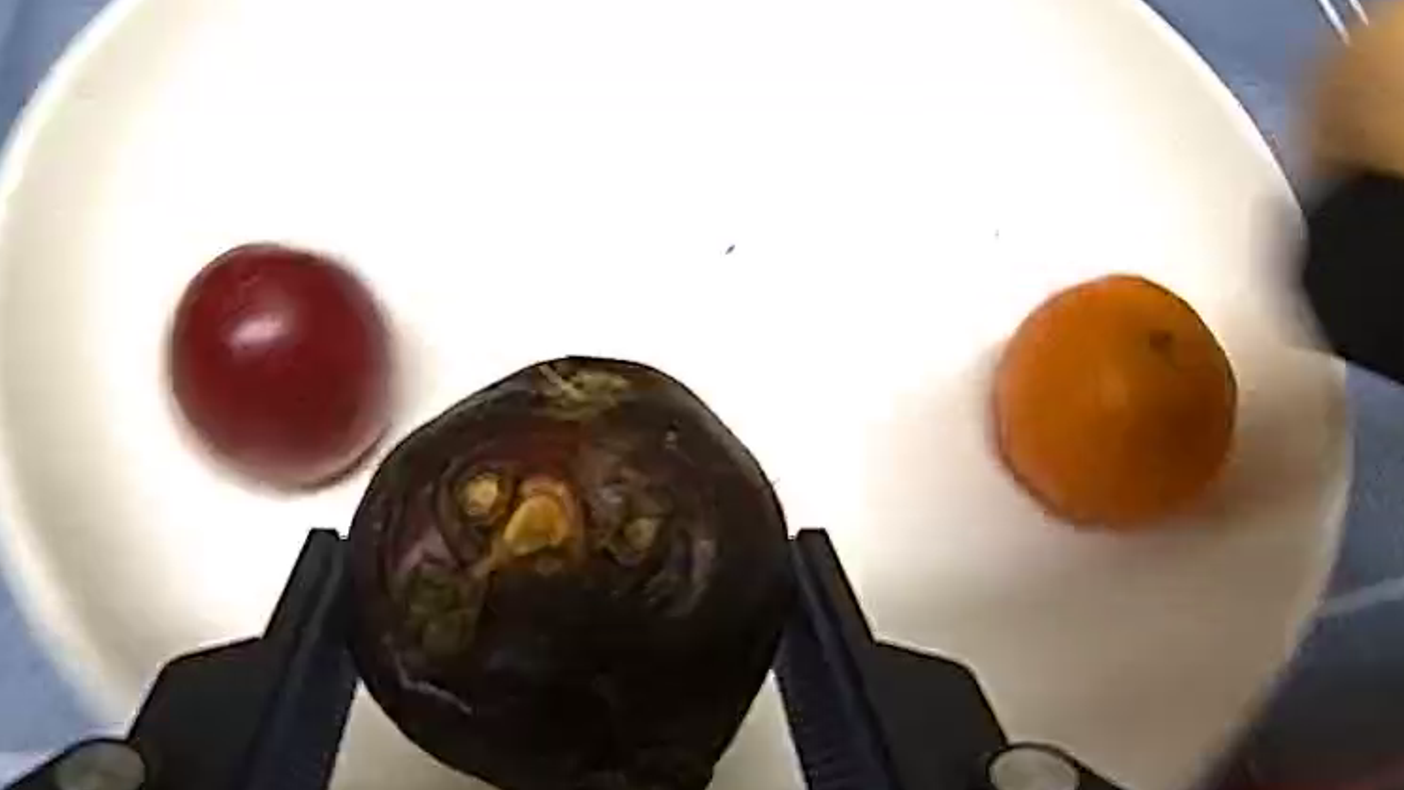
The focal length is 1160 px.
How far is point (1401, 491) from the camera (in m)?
0.195
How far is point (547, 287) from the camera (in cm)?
22.0
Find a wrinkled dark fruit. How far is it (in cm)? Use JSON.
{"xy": [566, 557], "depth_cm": 10.1}
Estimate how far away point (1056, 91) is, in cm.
24.5
